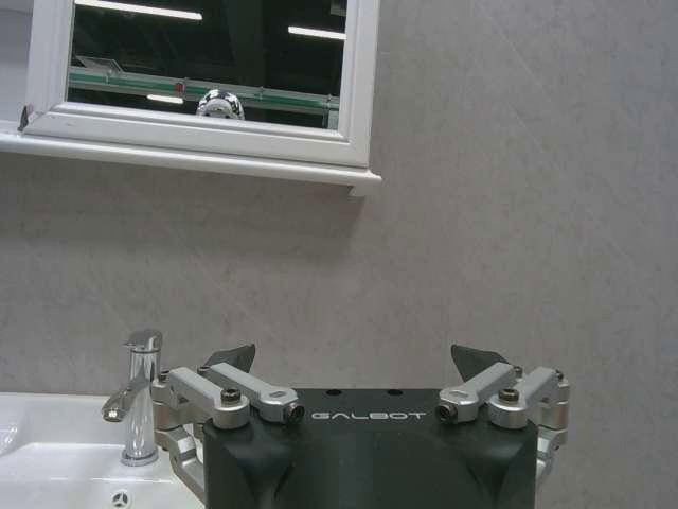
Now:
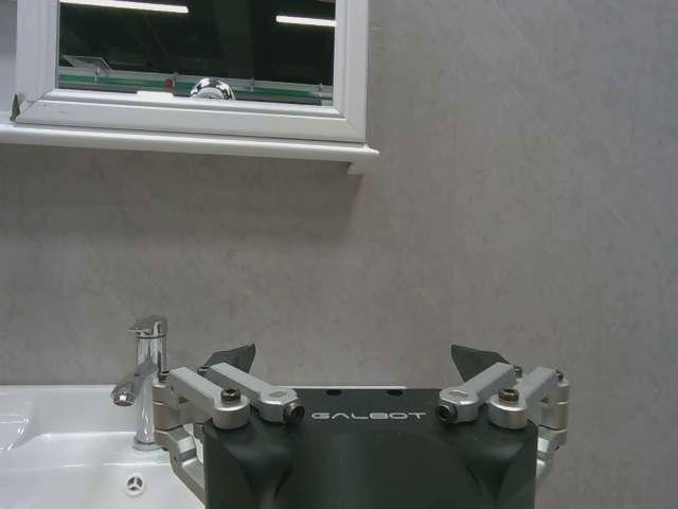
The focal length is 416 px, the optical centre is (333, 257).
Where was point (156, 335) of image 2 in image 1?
[150, 350]
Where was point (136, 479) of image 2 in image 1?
[121, 496]
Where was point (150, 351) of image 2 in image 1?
[144, 366]
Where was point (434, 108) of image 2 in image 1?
[439, 134]
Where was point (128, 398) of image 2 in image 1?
[118, 414]
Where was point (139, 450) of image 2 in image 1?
[126, 465]
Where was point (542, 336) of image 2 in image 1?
[538, 366]
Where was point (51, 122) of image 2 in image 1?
[58, 134]
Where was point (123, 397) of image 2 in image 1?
[113, 413]
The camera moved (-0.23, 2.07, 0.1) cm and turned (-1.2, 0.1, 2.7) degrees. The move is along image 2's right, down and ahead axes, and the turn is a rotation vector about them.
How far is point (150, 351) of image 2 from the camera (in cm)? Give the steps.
In image 1: (144, 366)
Lens distortion: small
Corrected for the turn = (144, 366) rotated by (1.2, -0.1, -2.7) degrees = (149, 366)
Shift in y = 366 - 351 = 15 px
Pixels from centre = 366 - 257 = 109 px
Depth = (focal length * move down - pixels from centre * move ahead) / shift = (416 * 2.07 - 109 * 0.1) / 15 = (861.12 - 10.9) / 15 = 850.22 / 15 = 56.7 cm
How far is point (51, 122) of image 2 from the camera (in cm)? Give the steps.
In image 1: (58, 134)
Lens distortion: small
Corrected for the turn = (58, 134) rotated by (1.2, -0.1, -2.7) degrees = (50, 138)
Shift in y = 138 - 122 = 16 px
Pixels from centre = 138 - 257 = -119 px
Depth = (focal length * move down - pixels from centre * move ahead) / shift = (416 * 2.07 - (-119) * 0.1) / 16 = (861.12 - (-11.9)) / 16 = 873.02 / 16 = 54.6 cm
